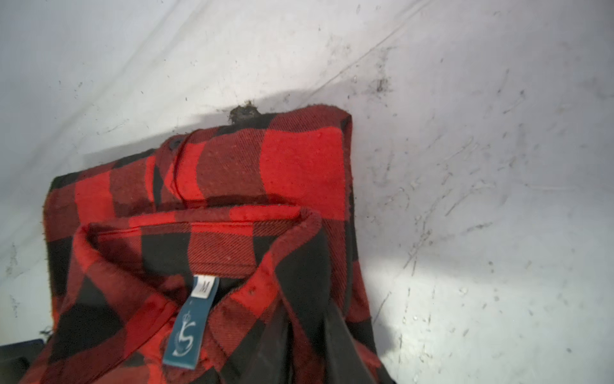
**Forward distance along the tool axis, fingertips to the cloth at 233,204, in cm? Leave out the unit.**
4.6

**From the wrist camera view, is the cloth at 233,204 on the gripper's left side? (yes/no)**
yes

